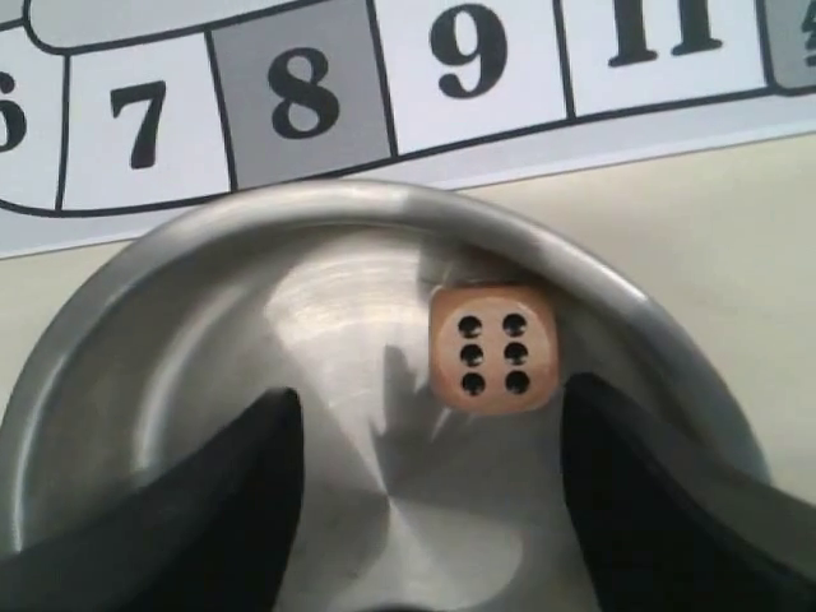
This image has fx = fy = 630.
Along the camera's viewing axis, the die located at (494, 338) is 6 in out.
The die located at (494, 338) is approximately 1 in in width.
